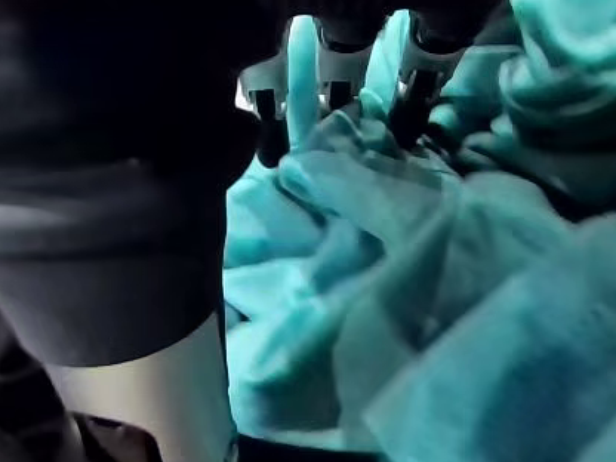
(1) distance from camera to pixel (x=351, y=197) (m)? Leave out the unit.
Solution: 0.123
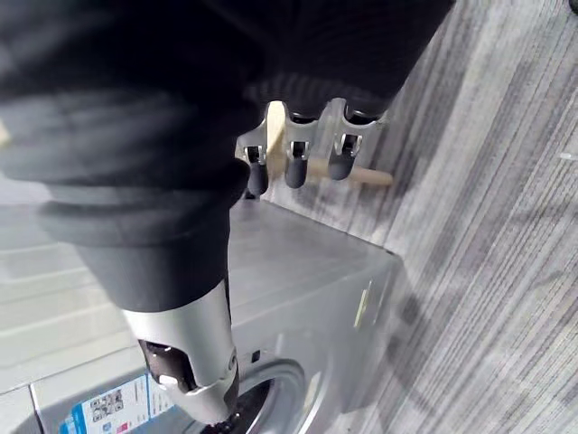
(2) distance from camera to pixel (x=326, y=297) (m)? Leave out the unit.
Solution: 0.453
